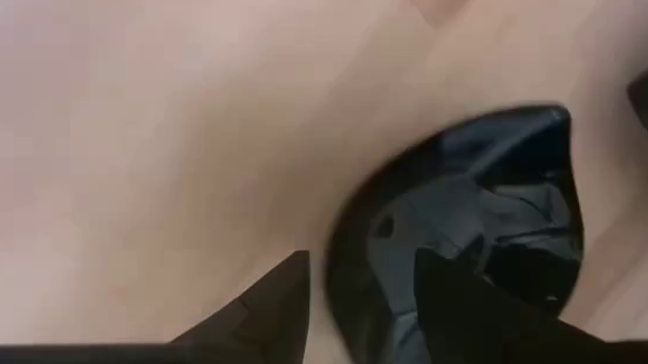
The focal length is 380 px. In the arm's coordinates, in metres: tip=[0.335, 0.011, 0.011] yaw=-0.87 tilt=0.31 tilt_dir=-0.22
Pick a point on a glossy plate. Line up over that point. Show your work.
Glossy plate: pixel (473, 258)
Going straight down, the gripper lands at: (359, 257)
Gap right in the picture ≈ 0.033 m
Gap up in the picture ≈ 0.001 m
Picture right, in the arm's axes = (cos(yaw), sin(yaw)) = (cos(-0.87), sin(-0.87)) = (0.645, -0.764)
Picture up, in the arm's axes = (-sin(yaw), cos(yaw)) = (0.764, 0.645)
Move = gap right × picture right + gap up × picture up = 0.033 × (0.645, -0.764) + 0.001 × (0.764, 0.645) = (0.022, -0.025) m
New position = tip + move = (0.335, 0.011) + (0.022, -0.025) = (0.357, -0.014) m
Distance to move = √(0.022² + (-0.025)²) = 0.033 m
Lined up before the move (within 0.02 m)? 0.033 ≥ 0.02, so no
